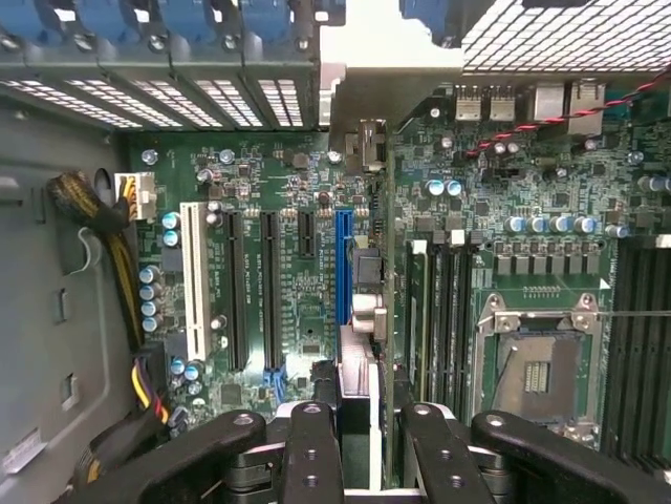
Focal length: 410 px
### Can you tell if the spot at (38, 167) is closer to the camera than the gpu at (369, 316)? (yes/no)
No

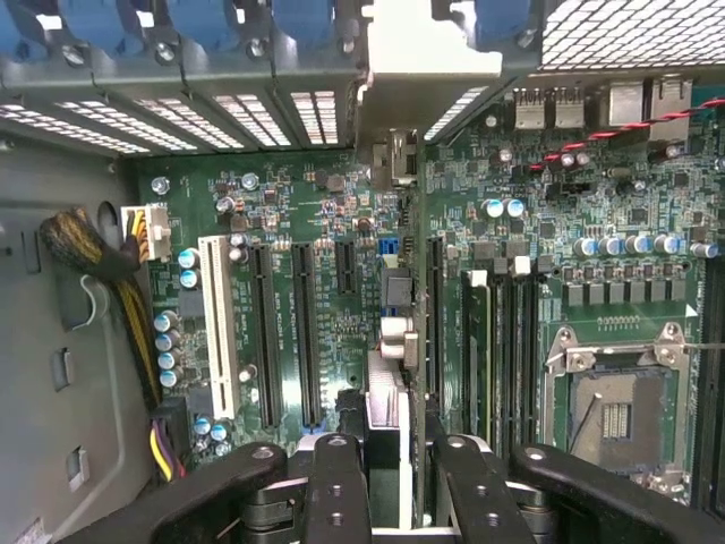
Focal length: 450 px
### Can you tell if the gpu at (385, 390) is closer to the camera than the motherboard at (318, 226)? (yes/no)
Yes

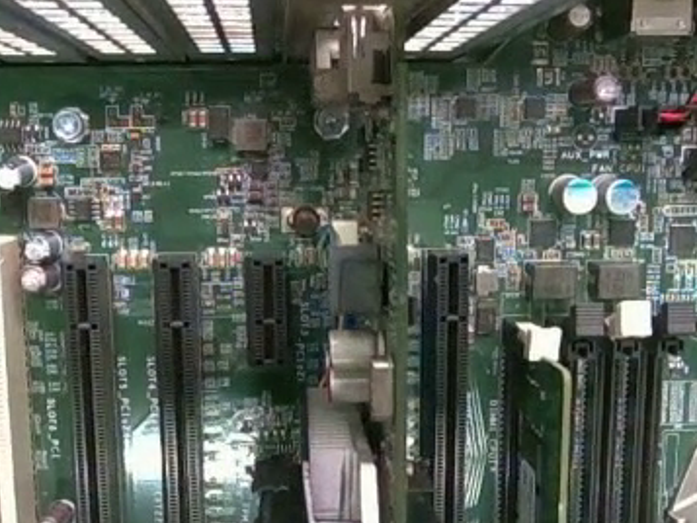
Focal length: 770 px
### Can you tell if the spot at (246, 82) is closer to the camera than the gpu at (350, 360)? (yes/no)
No

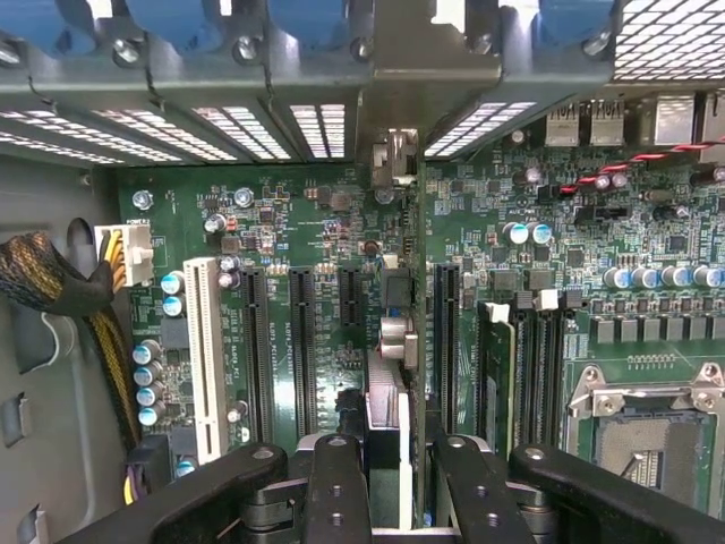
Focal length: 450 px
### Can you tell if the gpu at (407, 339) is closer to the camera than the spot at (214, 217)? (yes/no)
Yes

